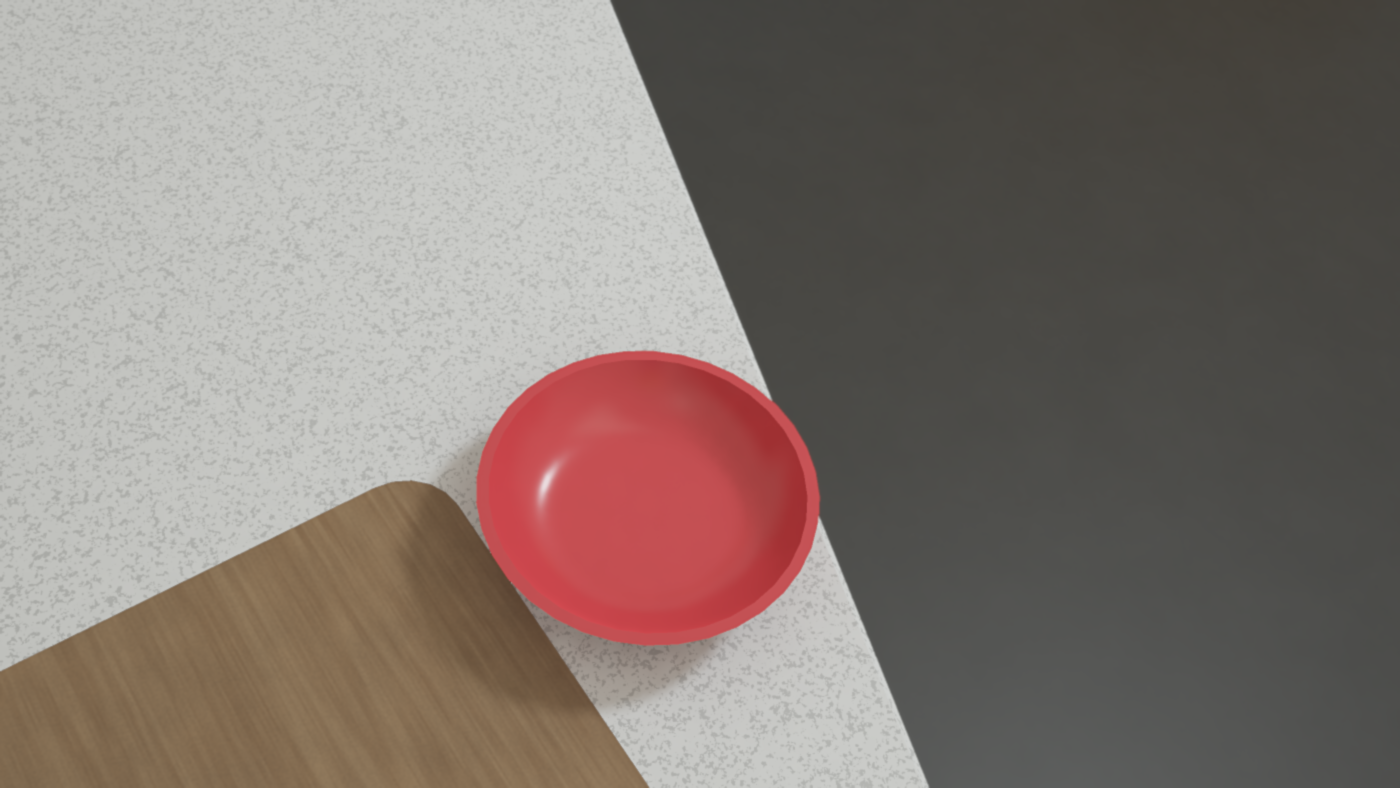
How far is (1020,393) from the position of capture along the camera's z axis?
3.998 ft

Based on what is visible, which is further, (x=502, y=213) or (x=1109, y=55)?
(x=1109, y=55)

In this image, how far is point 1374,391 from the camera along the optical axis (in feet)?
4.159

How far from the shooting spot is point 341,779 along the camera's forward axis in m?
0.292

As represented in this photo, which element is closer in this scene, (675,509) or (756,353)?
(675,509)

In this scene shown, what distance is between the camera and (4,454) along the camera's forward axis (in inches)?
13.01

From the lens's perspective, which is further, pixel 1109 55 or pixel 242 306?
pixel 1109 55

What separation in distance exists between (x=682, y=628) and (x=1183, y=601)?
2.978 ft

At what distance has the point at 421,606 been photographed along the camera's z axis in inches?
12.54

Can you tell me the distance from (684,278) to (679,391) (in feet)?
0.169

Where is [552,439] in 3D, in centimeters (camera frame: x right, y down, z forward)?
(-3.8, 1.2, 34.1)

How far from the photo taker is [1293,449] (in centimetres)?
121.5

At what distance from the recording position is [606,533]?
13.04 inches

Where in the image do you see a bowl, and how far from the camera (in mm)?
(647,497), 339 mm

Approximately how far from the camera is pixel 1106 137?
4.725 ft

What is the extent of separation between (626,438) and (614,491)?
17 millimetres

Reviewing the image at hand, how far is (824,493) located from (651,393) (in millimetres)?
795

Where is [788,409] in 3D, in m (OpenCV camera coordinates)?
(0.079, 0.014, 1.179)
